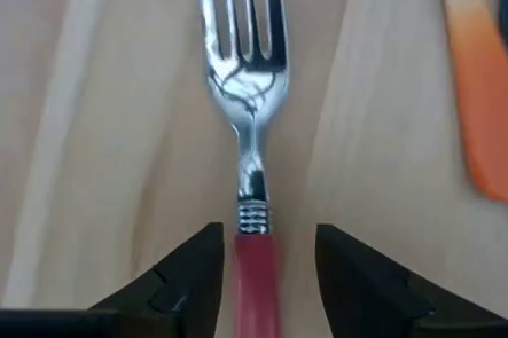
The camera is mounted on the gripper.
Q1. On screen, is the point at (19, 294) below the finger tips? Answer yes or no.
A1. Yes

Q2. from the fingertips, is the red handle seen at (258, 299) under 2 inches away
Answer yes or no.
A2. Yes

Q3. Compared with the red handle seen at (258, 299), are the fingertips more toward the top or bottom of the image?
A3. Top

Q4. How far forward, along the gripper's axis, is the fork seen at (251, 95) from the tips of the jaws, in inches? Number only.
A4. 1.0

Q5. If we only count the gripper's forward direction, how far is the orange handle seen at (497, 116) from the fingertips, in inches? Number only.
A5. 0.7

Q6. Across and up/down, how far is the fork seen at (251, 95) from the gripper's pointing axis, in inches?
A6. left by 0.2, up by 1.5

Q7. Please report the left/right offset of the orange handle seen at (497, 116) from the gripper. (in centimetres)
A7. right by 7.2

